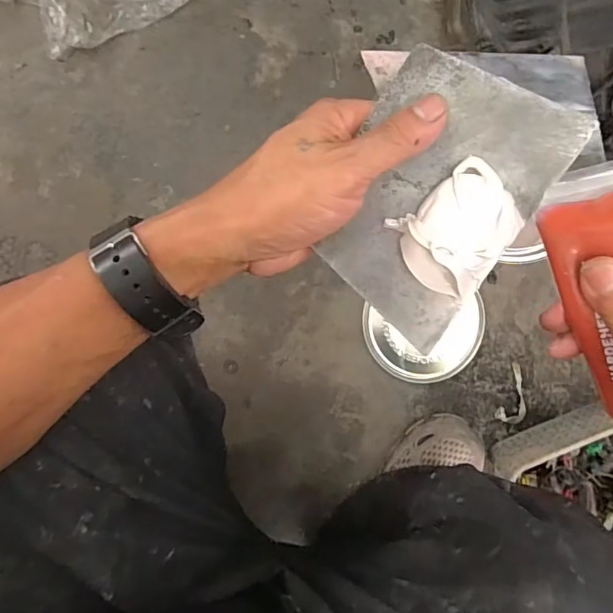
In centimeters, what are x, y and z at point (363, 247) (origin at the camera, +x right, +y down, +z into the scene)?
(3.1, -3.2, 25.6)

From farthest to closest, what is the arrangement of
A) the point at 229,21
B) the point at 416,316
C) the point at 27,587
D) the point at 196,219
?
the point at 229,21 → the point at 27,587 → the point at 416,316 → the point at 196,219

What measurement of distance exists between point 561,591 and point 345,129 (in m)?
0.239

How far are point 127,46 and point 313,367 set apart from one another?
1.509 ft

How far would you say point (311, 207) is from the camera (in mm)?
218

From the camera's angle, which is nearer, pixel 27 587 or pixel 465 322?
pixel 27 587

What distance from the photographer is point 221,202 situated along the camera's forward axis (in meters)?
0.223

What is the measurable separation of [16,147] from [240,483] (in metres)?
0.486

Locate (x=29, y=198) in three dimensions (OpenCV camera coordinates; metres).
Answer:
(-0.330, -0.133, 0.613)

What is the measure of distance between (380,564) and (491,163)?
26.2 cm

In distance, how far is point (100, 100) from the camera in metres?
0.608

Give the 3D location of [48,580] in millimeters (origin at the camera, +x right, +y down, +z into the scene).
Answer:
(-146, 155, 318)

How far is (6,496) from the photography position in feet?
0.934

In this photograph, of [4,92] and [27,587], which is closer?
[27,587]

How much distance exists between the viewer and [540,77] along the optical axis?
0.919ft

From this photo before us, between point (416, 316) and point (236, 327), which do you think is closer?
point (416, 316)

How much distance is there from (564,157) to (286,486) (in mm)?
531

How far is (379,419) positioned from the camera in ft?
2.117

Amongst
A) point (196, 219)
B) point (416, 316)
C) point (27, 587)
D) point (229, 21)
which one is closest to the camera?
point (196, 219)

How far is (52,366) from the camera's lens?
22.7 centimetres

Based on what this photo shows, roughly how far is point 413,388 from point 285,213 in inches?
18.30

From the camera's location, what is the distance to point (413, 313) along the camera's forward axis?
26.1cm

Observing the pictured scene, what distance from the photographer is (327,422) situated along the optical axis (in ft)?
2.121
